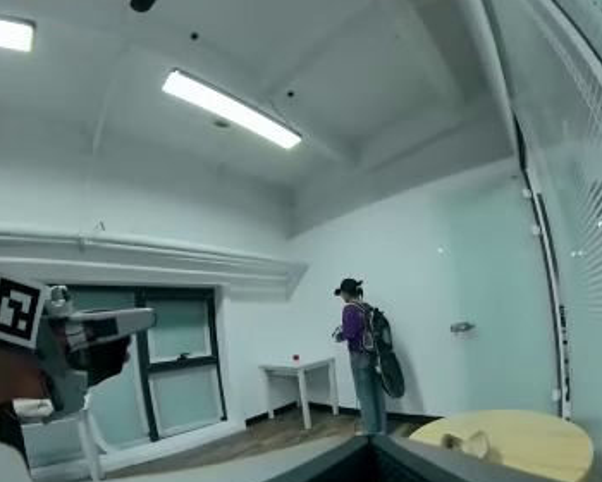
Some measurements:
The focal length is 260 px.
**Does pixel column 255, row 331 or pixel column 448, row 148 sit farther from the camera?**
Pixel column 255, row 331.

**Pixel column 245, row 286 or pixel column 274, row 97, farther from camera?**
Pixel column 245, row 286.

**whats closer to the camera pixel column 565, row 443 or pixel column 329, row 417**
Pixel column 565, row 443.

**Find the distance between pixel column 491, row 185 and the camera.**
1.91 m.

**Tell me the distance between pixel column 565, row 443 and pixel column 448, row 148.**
2.62 m.

